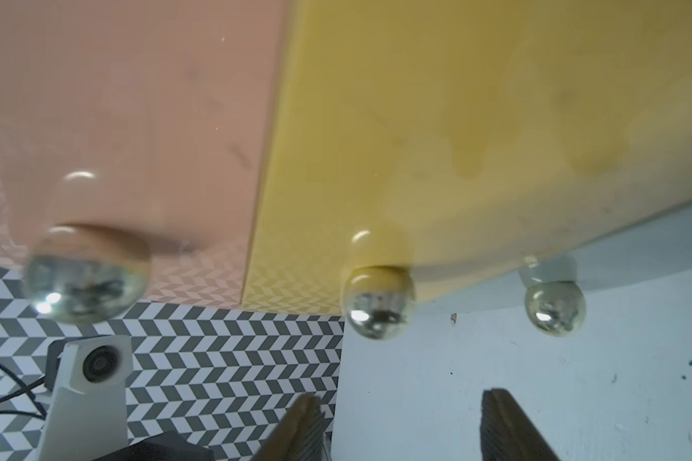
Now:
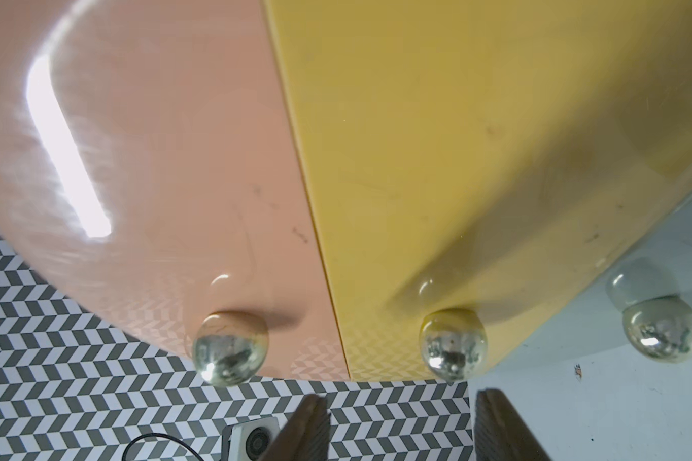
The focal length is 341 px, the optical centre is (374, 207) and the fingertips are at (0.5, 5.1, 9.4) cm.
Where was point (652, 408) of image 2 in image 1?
[510, 357]
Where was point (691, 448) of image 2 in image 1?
[532, 391]
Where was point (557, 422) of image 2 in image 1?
[424, 356]
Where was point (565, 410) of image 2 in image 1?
[436, 347]
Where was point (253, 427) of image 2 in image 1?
[96, 345]
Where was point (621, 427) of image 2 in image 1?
[479, 367]
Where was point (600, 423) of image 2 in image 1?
[462, 362]
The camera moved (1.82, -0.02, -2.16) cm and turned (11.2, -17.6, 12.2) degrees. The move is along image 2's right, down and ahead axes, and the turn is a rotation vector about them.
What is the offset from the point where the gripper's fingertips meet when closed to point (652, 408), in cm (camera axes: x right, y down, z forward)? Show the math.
In image 1: (510, 357)
Lens distortion: small, but non-square pixels can throw off triangulation
Depth ≈ 18.5 cm
Right of the camera ≈ 15.1 cm
Down from the camera ≈ 10.2 cm
From the fingertips = (right, down, depth) − fingertips = (15.1, 10.2, 18.5) − (0.5, 5.1, 9.4) = (14.6, 5.1, 9.1) cm
Between the fingers? no
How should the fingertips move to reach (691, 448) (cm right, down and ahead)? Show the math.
In image 1: (532, 391)
Lens distortion: small, but non-square pixels can throw off triangulation
Depth ≈ 16.4 cm
Right of the camera ≈ 15.3 cm
Down from the camera ≈ 10.9 cm
From the fingertips = (right, down, depth) − fingertips = (15.3, 10.9, 16.4) − (0.5, 5.1, 9.4) = (14.8, 5.8, 7.0) cm
Between the fingers? no
